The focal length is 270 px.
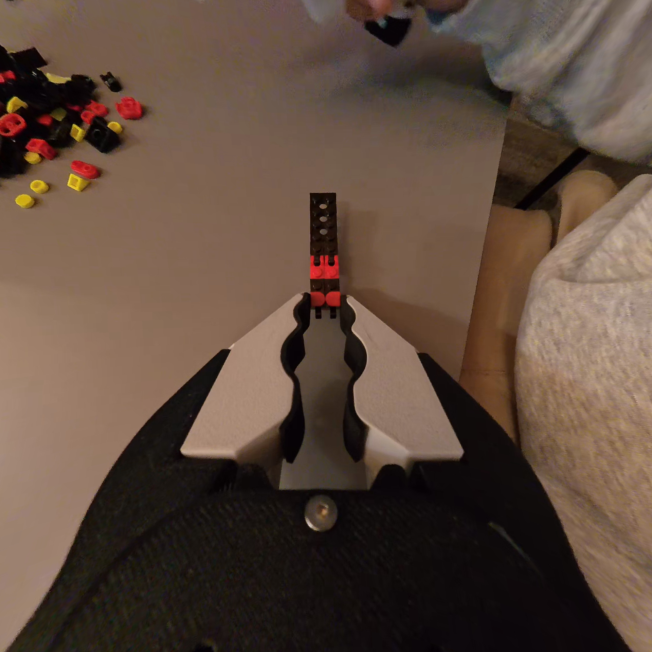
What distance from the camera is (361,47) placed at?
0.24m

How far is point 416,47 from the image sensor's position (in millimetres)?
252

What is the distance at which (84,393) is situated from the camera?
0.14m

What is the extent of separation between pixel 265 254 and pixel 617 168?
1.657ft

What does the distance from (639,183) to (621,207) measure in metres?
0.03

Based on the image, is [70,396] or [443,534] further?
[70,396]

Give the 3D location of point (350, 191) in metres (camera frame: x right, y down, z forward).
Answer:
(0.018, -0.096, 0.196)

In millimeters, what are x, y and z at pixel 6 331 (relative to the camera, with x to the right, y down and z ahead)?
(-168, 3, 144)

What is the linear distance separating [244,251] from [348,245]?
0.07m

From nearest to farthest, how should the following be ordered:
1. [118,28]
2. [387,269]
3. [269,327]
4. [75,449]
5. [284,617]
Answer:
[284,617], [269,327], [75,449], [387,269], [118,28]

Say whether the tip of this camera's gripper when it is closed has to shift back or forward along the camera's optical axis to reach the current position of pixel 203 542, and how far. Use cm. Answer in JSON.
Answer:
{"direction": "back", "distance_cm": 10.6}

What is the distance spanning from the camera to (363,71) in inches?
9.23

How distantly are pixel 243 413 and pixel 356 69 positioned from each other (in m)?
0.29

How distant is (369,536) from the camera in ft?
0.15

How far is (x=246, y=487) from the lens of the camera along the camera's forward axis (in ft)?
0.19

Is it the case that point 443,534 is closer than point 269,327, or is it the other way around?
point 443,534

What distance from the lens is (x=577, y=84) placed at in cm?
19.5

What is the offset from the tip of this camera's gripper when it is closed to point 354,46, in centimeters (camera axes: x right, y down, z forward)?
(2.5, -23.4, 9.0)

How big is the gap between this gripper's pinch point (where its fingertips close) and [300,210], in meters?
0.07

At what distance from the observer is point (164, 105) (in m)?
0.20

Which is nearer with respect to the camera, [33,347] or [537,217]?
[33,347]

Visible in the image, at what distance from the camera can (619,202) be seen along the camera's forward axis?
0.17 meters

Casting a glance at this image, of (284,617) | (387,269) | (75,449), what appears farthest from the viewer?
(387,269)

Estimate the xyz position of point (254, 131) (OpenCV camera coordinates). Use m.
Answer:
(-0.053, -0.144, 0.203)

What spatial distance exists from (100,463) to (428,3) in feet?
1.12

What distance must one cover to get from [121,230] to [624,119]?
34.9 centimetres

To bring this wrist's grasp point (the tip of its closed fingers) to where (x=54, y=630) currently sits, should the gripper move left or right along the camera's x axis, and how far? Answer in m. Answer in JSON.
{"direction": "left", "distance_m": 0.040}
